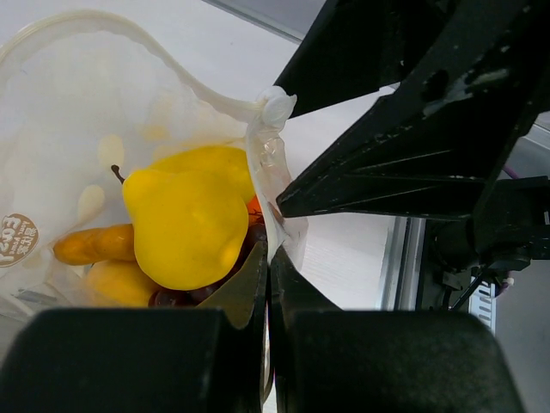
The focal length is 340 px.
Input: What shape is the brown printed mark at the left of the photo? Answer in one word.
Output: Round
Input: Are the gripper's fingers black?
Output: Yes, the gripper's fingers are black.
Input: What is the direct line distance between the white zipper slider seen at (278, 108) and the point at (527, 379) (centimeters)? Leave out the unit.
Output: 49.2
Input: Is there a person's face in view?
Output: No, there isn't.
